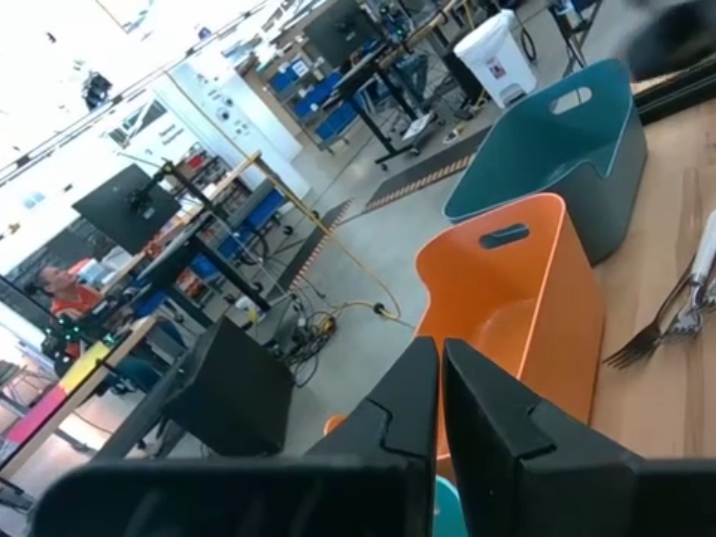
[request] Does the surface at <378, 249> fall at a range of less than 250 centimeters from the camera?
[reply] No.
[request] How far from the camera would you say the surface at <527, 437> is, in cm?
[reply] Estimated at 6.1 centimeters.
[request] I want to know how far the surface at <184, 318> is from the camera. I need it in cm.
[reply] Depth: 352.6 centimeters.
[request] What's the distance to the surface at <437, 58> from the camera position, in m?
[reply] 5.016 meters from the camera.
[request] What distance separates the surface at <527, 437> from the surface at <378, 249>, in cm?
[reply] About 344.4 centimeters, straight-line.
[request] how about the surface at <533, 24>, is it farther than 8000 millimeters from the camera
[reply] No.
